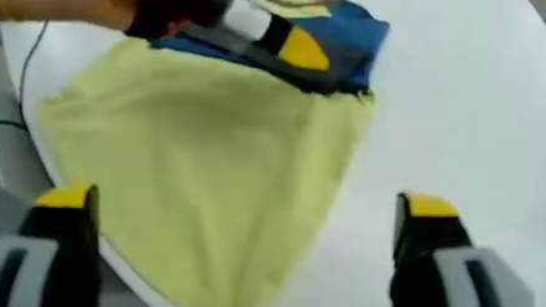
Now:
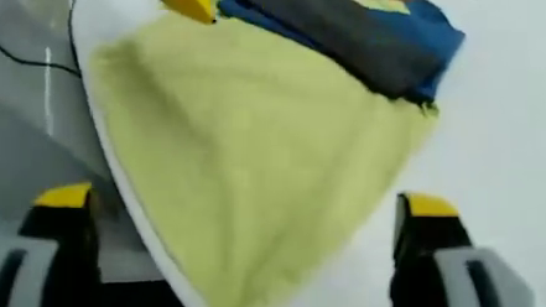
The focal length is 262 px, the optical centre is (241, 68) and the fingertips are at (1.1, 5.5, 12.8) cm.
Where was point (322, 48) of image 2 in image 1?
[251, 62]
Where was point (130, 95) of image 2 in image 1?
[80, 135]
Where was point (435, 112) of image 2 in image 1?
[371, 97]
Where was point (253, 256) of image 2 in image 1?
[233, 268]
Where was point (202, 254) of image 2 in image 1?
[182, 278]
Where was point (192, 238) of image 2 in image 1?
[168, 264]
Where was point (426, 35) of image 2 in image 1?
[351, 31]
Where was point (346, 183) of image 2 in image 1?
[300, 182]
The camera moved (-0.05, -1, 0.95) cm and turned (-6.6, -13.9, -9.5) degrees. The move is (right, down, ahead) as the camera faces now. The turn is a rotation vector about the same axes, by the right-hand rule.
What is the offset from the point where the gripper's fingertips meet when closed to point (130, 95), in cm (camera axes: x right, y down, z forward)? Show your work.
In image 1: (80, 135)
Lens distortion: too large to triangulate
Depth ≈ 27.4 cm
Right of the camera ≈ -12.4 cm
Down from the camera ≈ 3.0 cm
From the fingertips = (right, down, depth) − fingertips = (-12.4, 3.0, 27.4) − (1.1, 5.5, 12.8) = (-13.5, -2.5, 14.6) cm
Would closing now pinch that exact spot? no
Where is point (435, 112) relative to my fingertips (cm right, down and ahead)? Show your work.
In image 1: (371, 97)
Lens distortion: too large to triangulate
Depth ≈ 17.9 cm
Right of the camera ≈ 16.8 cm
Down from the camera ≈ 3.7 cm
From the fingertips = (right, down, depth) − fingertips = (16.8, 3.7, 17.9) − (1.1, 5.5, 12.8) = (15.7, -1.8, 5.1) cm
Would closing now pinch that exact spot? no
